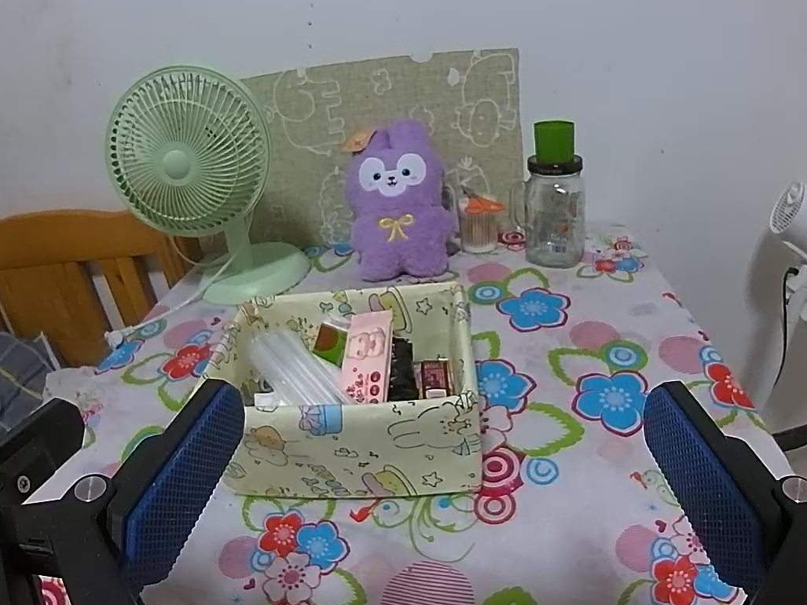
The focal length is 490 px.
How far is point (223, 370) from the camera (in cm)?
33.7
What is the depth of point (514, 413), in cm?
39.5
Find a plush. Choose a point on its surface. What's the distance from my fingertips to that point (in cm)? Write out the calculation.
Where the fingertips would meet: pixel (446, 380), depth ≈ 12.9 cm
Plush: pixel (400, 231), depth ≈ 62.4 cm
Ahead = object depth − fingertip depth = 62.4 − 12.9 = 49.5 cm
Right of the fingertips ≈ -5.5 cm
Down from the fingertips ≈ -5.7 cm
Distance = √(ahead² + right² + down²) = √(49.5² + (-5.5)² + (-5.7)²) = 50.1 cm
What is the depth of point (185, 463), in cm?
7.6
